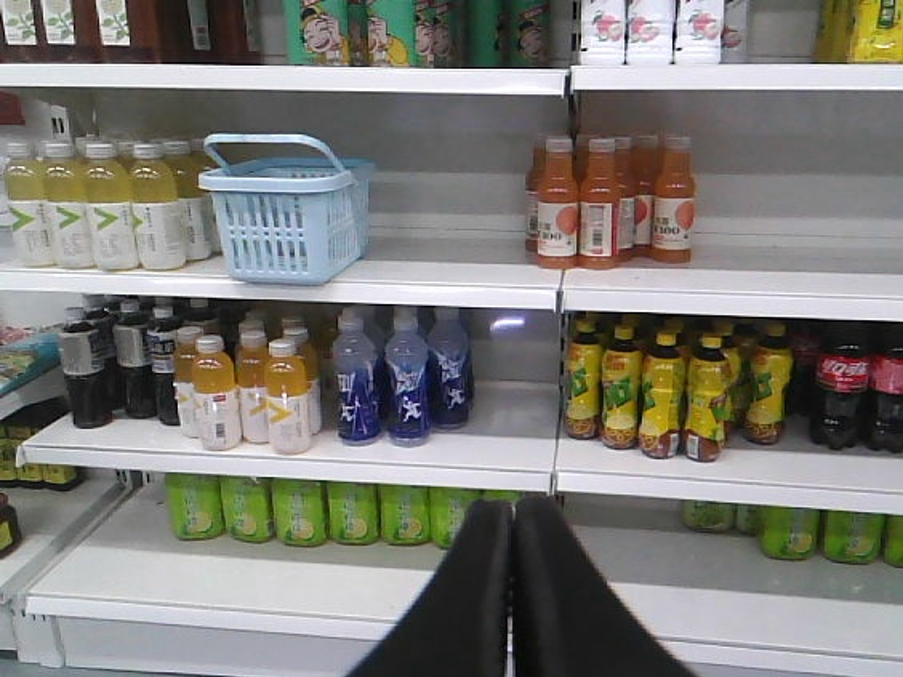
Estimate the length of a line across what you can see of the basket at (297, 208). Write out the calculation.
True size: about 24.4 cm
Endpoints: (213, 205), (367, 212)
Apparent size = sqrt((367 - 213)^2 + (212 - 205)^2) = 154 px
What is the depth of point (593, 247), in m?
1.05
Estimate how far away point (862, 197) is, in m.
1.37
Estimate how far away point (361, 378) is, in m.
1.12
